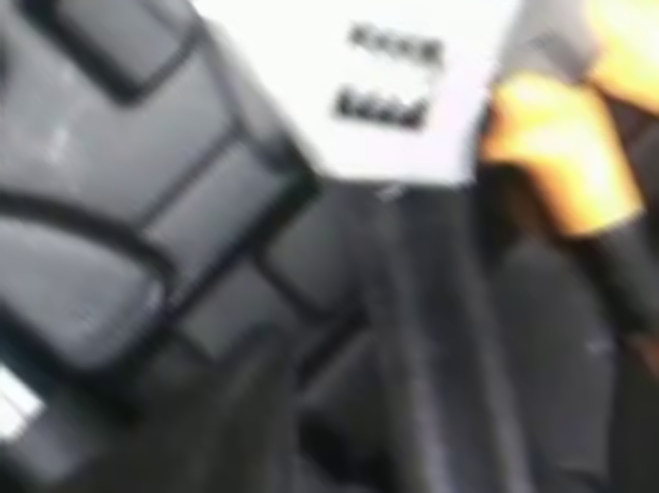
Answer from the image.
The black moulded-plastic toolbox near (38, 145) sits 0.172 metres from the camera.
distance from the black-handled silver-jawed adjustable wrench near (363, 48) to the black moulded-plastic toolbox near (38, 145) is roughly 0.059 metres
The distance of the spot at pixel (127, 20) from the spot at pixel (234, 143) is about 0.031 metres.
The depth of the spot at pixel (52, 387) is 0.175 metres.
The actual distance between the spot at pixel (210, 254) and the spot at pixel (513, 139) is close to 0.056 metres.
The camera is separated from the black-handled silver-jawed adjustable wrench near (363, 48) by 0.155 metres.
